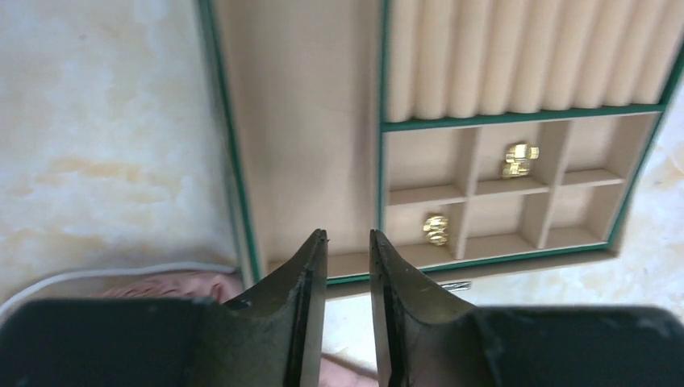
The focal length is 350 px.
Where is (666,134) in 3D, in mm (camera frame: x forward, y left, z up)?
(263, -244, 45)

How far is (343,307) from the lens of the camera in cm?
26.8

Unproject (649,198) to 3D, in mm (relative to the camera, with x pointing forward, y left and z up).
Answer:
(280, -245, -4)

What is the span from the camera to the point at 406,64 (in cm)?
15.0

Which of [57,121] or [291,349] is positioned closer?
[291,349]

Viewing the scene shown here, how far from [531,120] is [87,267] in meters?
0.28

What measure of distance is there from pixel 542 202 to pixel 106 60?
26.3cm

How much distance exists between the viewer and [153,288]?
0.700ft

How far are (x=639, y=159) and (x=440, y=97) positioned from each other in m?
0.13

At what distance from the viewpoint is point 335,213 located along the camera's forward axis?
19.4 centimetres

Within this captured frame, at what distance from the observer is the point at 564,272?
29.0 centimetres

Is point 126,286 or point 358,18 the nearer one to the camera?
point 358,18

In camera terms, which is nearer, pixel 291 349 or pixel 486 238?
pixel 291 349

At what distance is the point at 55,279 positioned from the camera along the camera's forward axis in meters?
0.23

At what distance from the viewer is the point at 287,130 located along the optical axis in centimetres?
17.2

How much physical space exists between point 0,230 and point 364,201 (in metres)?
0.23

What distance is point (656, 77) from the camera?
0.546 ft
